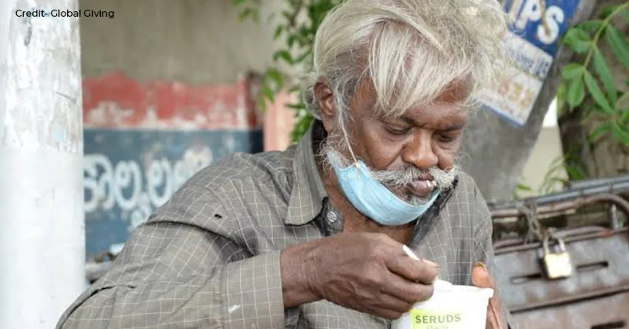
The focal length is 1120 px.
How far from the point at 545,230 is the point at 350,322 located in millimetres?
1027

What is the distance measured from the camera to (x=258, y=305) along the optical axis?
195cm

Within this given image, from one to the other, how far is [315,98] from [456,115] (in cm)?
34

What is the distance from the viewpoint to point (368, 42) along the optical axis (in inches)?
86.7

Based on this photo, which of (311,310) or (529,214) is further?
(529,214)

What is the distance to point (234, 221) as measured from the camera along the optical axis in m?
2.22

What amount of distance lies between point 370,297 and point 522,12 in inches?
81.9

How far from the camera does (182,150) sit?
6168 mm

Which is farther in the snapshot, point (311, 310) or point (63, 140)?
point (63, 140)

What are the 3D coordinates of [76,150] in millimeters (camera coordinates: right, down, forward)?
(-579, -33, 2719)

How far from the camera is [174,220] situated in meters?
2.17

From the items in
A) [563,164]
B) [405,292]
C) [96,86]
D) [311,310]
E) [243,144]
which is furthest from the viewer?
[243,144]

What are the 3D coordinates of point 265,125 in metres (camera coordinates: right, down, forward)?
(-0.29, -0.23, 6.66)

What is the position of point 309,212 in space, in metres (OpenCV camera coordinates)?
(-0.01, 0.10, 2.28)

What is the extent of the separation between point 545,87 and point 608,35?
1.05 feet

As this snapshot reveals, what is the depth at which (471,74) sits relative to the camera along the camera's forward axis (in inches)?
86.7

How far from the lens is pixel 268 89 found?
5324 mm

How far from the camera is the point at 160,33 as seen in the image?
237 inches

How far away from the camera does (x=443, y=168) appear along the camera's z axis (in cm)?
223

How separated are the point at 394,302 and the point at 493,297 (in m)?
0.46

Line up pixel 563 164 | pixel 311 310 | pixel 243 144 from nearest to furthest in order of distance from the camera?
pixel 311 310, pixel 563 164, pixel 243 144

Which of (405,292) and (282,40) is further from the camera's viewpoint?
(282,40)

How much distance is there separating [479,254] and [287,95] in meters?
4.45
